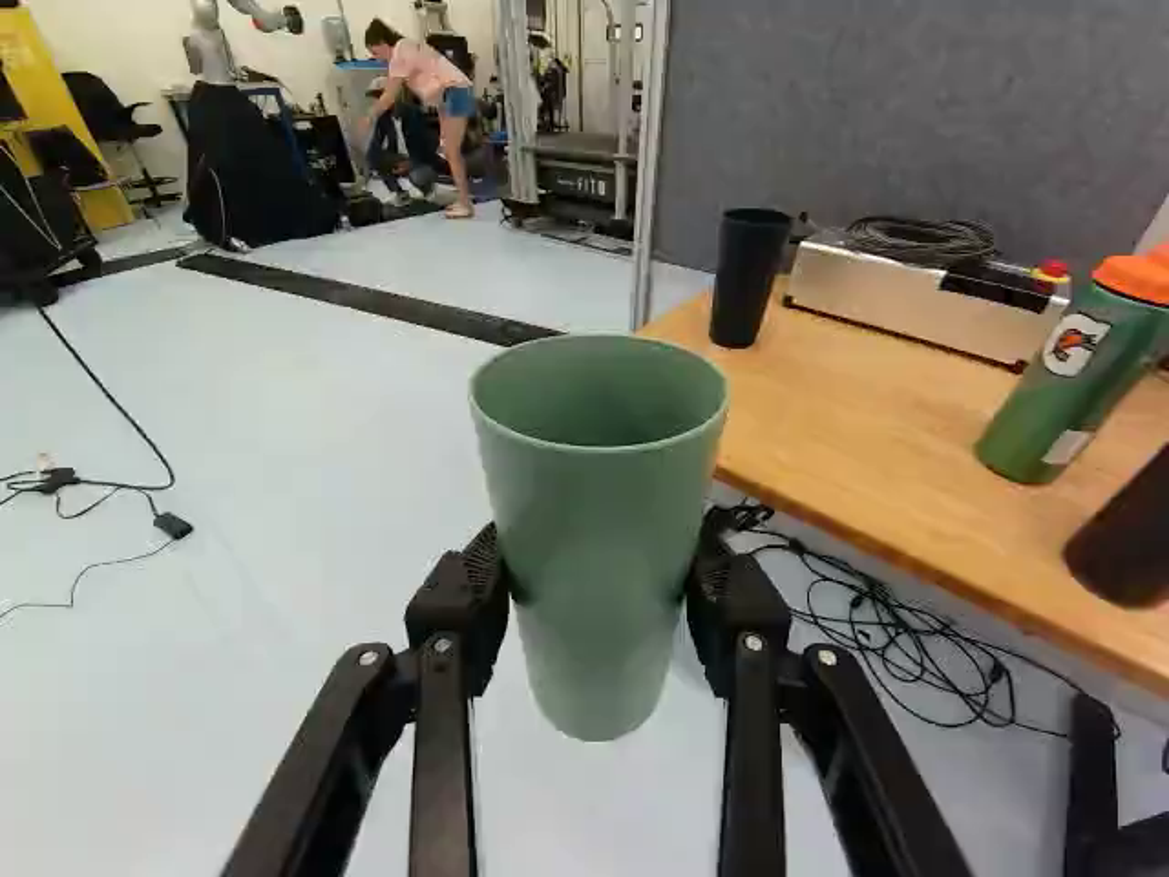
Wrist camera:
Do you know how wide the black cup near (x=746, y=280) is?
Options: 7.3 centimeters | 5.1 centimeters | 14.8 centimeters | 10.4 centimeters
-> 7.3 centimeters
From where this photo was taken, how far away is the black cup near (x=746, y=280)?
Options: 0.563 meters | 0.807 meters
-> 0.563 meters
